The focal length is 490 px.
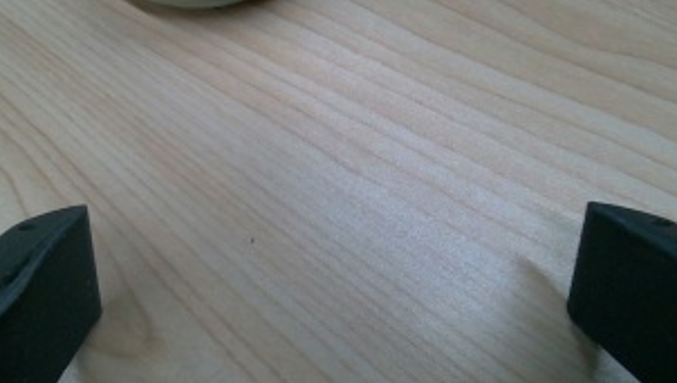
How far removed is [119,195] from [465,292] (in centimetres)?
7.3

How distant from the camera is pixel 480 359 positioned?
9.2cm

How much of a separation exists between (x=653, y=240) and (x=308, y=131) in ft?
0.215

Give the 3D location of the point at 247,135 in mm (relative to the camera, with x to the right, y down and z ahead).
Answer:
(-20, -12, 107)

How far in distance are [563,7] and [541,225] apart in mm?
63

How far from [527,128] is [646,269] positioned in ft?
0.156

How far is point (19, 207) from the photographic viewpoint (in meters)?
0.095

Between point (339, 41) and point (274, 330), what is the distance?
0.234ft

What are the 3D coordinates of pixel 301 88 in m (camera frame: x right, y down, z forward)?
(-0.009, -0.024, 0.114)

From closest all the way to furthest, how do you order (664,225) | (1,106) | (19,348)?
(19,348)
(664,225)
(1,106)

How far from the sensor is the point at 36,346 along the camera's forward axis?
6.1 cm

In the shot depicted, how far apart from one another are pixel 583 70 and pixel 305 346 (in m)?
0.093

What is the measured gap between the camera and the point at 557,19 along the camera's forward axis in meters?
0.130

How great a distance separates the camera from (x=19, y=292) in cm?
5.6

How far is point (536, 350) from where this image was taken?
0.094 meters

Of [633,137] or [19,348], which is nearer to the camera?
[19,348]

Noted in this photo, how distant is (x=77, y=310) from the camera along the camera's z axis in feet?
0.235

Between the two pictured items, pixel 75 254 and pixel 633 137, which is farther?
pixel 633 137

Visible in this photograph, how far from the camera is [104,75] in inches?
4.38

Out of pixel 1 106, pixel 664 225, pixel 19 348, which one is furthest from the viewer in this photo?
pixel 1 106

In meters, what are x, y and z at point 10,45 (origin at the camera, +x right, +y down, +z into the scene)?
(-0.082, -0.037, 0.113)

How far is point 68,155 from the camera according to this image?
10.1 centimetres

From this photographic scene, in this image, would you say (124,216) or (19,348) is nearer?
(19,348)
